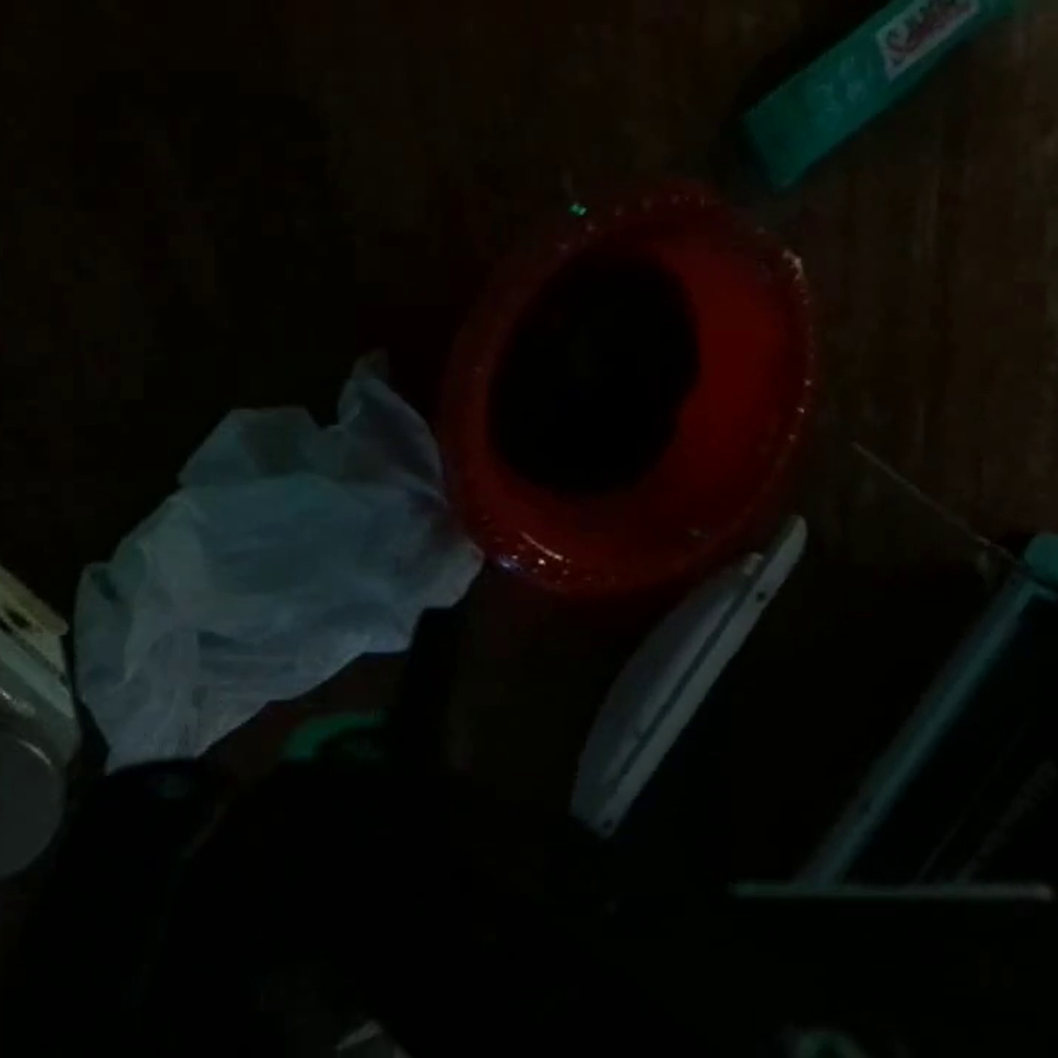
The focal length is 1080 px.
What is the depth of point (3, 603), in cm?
30.2
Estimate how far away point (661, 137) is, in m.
0.380
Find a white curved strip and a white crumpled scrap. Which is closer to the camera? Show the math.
White curved strip: pixel (689, 676), depth: about 44.7 cm
White crumpled scrap: pixel (279, 573), depth: about 37.1 cm
Depths: 37.1 < 44.7
Closer: white crumpled scrap
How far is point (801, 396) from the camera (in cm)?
39.3
